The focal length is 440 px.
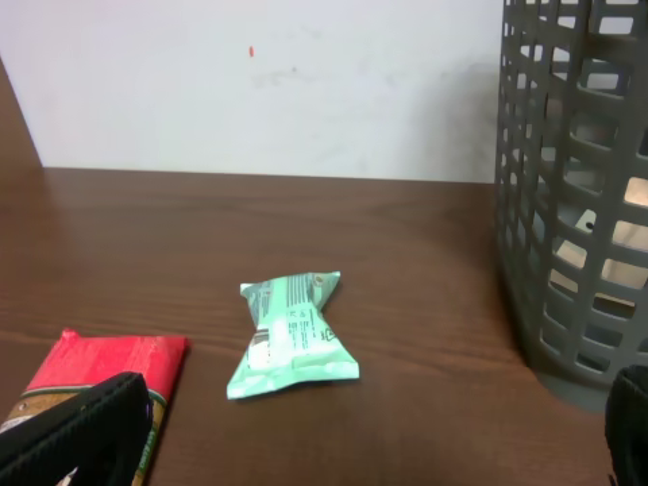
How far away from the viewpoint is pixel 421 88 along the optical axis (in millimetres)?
560

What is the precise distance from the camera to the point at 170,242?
50.5cm

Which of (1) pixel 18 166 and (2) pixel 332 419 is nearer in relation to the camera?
(2) pixel 332 419

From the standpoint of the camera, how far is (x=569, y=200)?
21.7 centimetres

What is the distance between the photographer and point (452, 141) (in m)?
0.589

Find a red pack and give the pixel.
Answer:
(104, 371)

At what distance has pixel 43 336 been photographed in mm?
378

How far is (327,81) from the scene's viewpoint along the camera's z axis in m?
0.579

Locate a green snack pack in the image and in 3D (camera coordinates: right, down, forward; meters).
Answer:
[293, 335], at (-0.020, 0.064, 0.305)

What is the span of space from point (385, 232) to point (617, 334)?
282 mm

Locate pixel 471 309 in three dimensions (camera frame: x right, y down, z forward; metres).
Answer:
(0.131, 0.059, 0.379)

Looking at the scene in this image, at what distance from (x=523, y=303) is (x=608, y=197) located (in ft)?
0.420

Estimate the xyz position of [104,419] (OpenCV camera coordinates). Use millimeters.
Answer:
(-36, 29, 74)

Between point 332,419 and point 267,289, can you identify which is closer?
point 332,419

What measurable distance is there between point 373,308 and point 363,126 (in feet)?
1.001

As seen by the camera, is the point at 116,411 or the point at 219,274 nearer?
the point at 116,411

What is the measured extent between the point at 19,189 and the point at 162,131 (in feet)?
0.708

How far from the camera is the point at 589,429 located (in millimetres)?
83

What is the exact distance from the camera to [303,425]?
28.9cm
